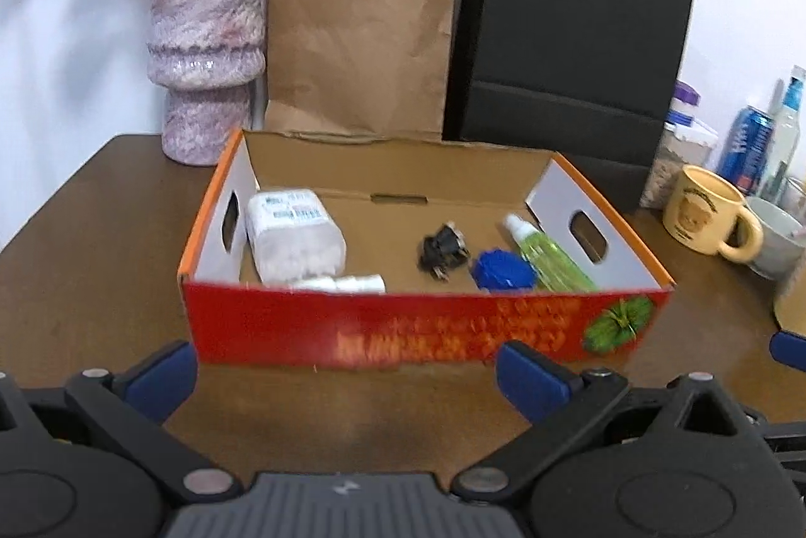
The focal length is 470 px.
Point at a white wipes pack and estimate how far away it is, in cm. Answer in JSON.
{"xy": [291, 230], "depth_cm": 34.5}
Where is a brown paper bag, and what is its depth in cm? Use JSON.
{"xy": [357, 35], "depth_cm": 47.9}
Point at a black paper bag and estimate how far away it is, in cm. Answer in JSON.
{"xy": [571, 41], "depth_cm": 42.6}
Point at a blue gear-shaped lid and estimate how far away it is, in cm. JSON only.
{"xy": [502, 271], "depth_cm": 36.4}
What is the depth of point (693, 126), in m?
0.485
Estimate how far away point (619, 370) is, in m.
0.301
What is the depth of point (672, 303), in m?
0.374
